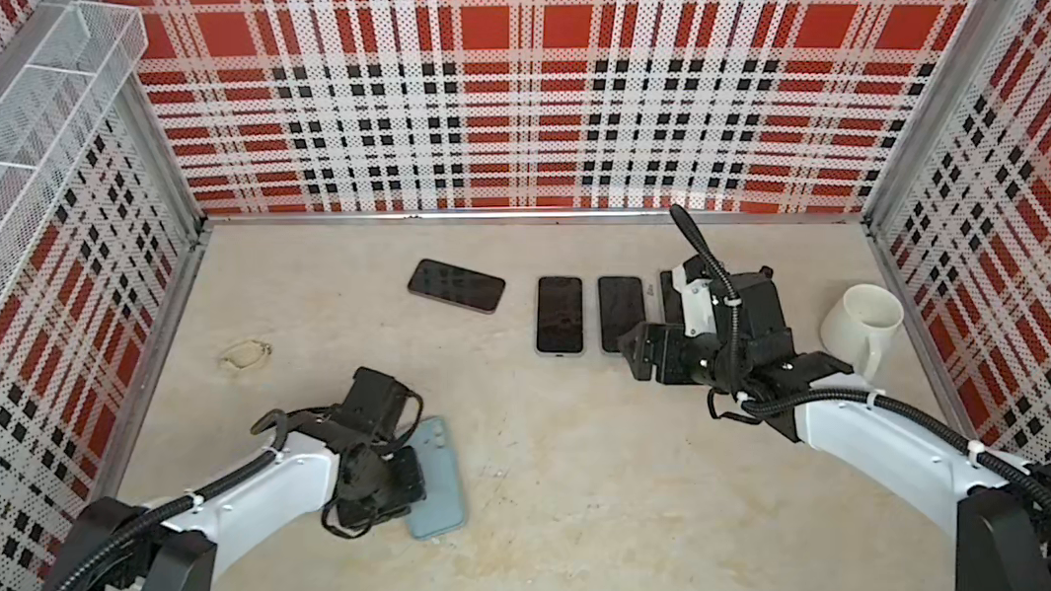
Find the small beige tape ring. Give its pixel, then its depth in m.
(248, 353), 1.056 m
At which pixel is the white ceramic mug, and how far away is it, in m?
(860, 329), 0.991 m
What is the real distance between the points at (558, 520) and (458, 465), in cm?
14.5
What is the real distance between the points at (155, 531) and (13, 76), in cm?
58.5
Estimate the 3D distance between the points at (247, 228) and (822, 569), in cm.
101.4
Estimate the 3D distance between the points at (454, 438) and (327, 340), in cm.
26.7
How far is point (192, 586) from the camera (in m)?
0.44
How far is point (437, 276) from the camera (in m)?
1.12
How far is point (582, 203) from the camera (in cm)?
127.5
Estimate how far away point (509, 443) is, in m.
0.97
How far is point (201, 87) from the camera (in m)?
1.08
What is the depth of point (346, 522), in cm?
80.5
